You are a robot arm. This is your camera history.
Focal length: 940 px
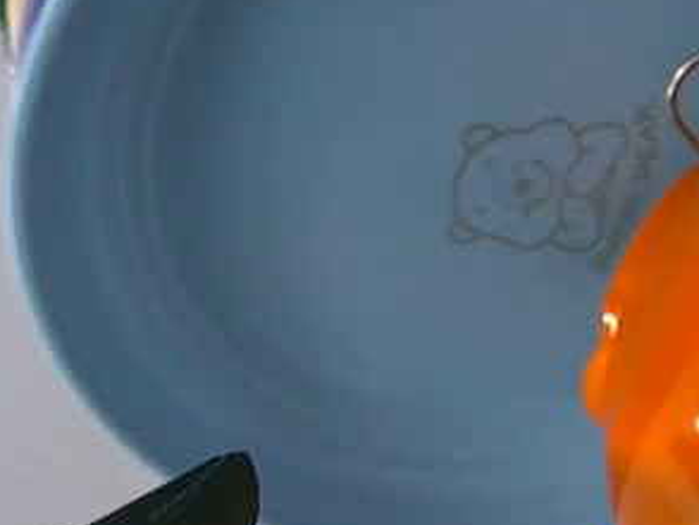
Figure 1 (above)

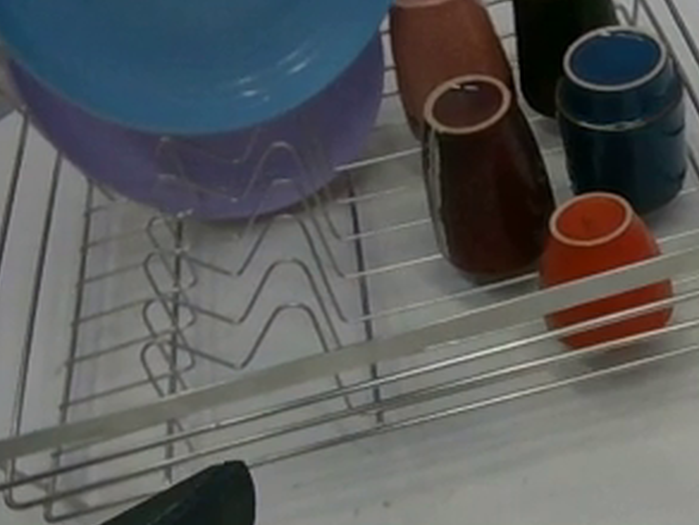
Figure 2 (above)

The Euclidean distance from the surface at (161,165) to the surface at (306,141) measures 80 mm.
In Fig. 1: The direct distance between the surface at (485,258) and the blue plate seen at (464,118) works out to 36 mm.
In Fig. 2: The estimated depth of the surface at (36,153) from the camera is 735 mm.
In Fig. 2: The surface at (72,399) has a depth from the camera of 561 mm.
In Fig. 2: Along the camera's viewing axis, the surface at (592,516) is 409 mm out.
